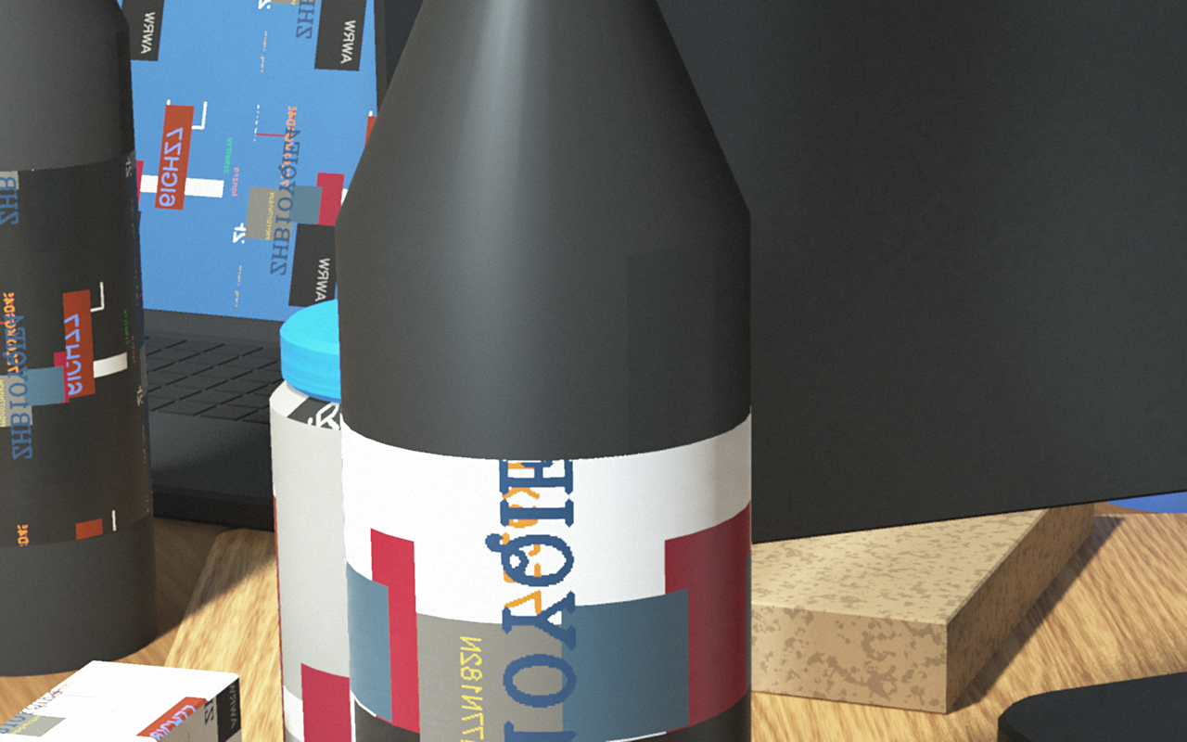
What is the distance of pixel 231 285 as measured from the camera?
124.8 centimetres

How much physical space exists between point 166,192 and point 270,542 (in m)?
0.320

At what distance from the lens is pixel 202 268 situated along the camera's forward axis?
1.255 m

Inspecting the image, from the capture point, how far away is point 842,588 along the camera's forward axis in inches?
32.87

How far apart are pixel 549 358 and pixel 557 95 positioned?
4.5 centimetres

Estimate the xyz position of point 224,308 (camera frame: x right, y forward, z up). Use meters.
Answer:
(-0.159, 1.249, 0.027)

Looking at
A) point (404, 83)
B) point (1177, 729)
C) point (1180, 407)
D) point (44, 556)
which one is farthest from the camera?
point (44, 556)

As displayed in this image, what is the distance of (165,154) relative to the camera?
126.7cm

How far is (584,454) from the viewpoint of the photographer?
50.3 centimetres

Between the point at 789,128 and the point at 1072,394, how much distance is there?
99 millimetres

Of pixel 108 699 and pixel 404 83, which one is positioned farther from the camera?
pixel 108 699

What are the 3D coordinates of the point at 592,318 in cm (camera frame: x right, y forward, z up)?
(0.0, 49.8, 0.9)

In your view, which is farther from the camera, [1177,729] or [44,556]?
[44,556]

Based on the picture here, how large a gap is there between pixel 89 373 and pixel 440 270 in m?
0.366

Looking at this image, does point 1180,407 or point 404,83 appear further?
point 1180,407

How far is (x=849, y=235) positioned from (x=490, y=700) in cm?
18.0

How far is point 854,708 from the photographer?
0.817 m

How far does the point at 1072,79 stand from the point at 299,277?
2.031 feet

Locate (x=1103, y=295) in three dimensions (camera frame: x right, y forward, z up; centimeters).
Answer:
(11.9, 67.7, 1.8)

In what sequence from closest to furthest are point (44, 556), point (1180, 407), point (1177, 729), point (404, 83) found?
point (404, 83) → point (1180, 407) → point (1177, 729) → point (44, 556)

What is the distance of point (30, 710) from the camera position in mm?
694

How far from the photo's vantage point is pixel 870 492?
26.21 inches

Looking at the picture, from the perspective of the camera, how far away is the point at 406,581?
0.517m
